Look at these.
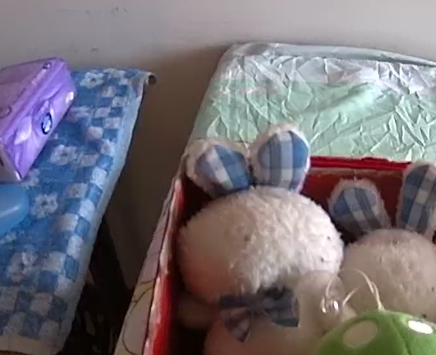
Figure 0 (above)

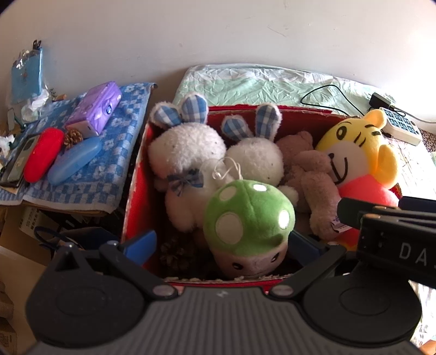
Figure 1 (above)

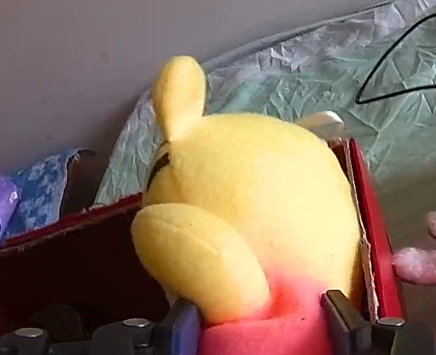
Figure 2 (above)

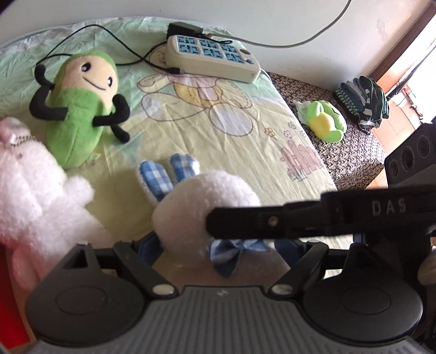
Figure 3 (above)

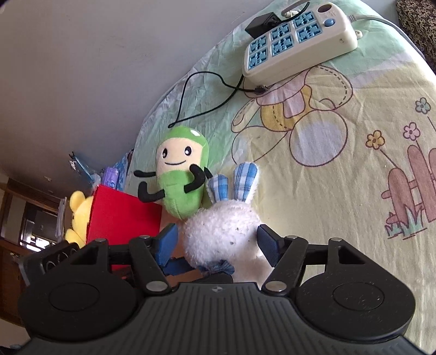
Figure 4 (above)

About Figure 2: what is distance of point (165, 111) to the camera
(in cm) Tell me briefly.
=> The z-distance from the camera to point (165, 111) is 15.3 cm.
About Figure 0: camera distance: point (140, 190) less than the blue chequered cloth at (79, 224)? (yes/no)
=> no
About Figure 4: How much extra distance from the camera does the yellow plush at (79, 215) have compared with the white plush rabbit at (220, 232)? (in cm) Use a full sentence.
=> Subtracting the depth of the white plush rabbit at (220, 232) from that of the yellow plush at (79, 215) gives 11.4 cm.
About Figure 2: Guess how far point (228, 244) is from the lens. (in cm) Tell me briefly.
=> The depth of point (228, 244) is 12.2 cm.
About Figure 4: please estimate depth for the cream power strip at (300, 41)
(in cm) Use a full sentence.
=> The distance from the camera to the cream power strip at (300, 41) is 18.8 cm.
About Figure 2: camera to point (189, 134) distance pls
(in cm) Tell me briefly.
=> The camera is separated from point (189, 134) by 14.5 cm.
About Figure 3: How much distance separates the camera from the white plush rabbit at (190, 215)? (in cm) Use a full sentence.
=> The distance between the lens and the white plush rabbit at (190, 215) is 11.1 cm.
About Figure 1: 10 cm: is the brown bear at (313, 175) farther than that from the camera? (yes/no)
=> yes
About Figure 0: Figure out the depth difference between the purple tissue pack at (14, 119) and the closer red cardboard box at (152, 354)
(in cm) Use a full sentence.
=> Along the depth axis, the purple tissue pack at (14, 119) lies beyond the red cardboard box at (152, 354) by 28.0 cm.
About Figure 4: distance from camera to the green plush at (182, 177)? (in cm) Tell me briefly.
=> The green plush at (182, 177) sits 25.8 cm from the camera.
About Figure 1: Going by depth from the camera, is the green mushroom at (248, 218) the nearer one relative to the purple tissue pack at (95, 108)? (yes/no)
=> yes
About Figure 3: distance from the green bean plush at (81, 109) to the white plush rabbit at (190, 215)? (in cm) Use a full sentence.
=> The distance of the green bean plush at (81, 109) from the white plush rabbit at (190, 215) is about 12.9 cm.
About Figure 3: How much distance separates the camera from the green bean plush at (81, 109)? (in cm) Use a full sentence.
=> The distance between the lens and the green bean plush at (81, 109) is 13.1 cm.
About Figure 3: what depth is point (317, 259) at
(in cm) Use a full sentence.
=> The distance from the camera to point (317, 259) comes out to 7.7 cm.
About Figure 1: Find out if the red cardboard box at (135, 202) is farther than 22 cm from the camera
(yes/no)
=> no
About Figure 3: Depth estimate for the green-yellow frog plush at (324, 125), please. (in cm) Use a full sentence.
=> The range from the camera to the green-yellow frog plush at (324, 125) is 54.9 cm.
